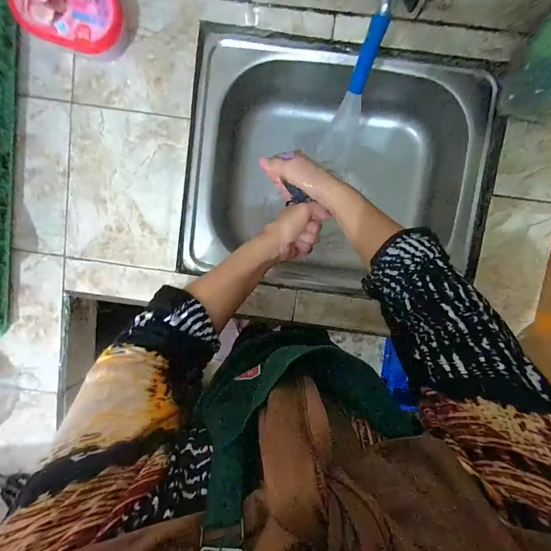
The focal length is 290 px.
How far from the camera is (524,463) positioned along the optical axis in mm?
183

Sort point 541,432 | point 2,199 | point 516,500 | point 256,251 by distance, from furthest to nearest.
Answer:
point 2,199 > point 256,251 > point 541,432 > point 516,500

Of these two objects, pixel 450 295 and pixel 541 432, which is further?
pixel 450 295

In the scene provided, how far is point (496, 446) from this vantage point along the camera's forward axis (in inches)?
7.79

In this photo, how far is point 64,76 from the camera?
0.460 meters

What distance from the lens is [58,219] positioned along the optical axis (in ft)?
1.597

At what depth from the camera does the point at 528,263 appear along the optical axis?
0.453m

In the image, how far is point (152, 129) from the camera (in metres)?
0.466

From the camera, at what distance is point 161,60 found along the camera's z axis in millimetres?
451

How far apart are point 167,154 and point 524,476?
54.6 centimetres

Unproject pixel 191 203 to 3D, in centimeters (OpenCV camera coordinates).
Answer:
(-14.4, -12.4, 49.4)

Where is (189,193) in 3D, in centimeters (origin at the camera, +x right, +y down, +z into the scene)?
(-14.7, -14.0, 49.0)

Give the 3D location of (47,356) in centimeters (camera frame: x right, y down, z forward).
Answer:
(-40.6, 14.4, 52.0)

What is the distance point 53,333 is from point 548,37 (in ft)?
2.832

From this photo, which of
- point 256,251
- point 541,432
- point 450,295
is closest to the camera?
point 541,432

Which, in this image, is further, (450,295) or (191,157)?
(191,157)

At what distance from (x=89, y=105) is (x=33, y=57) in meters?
0.111

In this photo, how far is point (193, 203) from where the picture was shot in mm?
495

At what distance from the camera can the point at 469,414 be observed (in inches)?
8.67

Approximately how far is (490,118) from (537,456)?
0.485 m

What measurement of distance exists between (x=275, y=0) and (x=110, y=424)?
22.44 inches

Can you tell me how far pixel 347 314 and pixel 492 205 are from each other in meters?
0.292

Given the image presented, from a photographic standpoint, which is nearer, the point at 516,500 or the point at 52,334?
the point at 516,500
